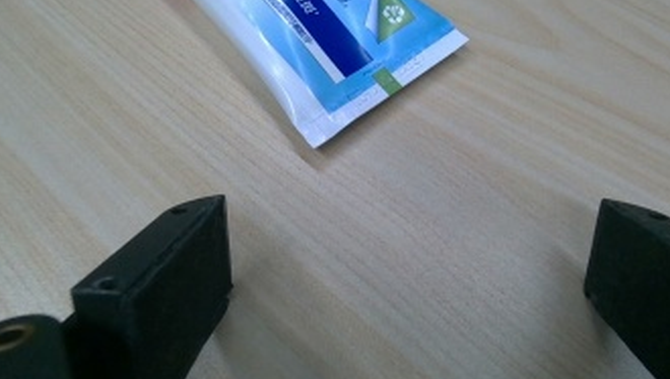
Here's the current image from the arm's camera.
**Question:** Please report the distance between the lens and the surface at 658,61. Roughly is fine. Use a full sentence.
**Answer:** The distance between the lens and the surface at 658,61 is 5 in.

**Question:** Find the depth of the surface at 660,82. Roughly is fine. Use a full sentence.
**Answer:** Measured from the camera, the surface at 660,82 is 5 in away.

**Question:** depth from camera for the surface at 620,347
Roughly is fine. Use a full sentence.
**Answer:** The camera is separated from the surface at 620,347 by 4 in.

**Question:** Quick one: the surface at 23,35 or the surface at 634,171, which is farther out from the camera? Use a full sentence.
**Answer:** Between the surface at 634,171 and the surface at 23,35, the one lying at greater depth is the surface at 23,35.

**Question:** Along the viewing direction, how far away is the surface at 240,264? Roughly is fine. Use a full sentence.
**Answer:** Measured from the camera, the surface at 240,264 is 4 in away.

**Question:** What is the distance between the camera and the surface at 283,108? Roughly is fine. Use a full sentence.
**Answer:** Measured from the camera, the surface at 283,108 is 5 in away.

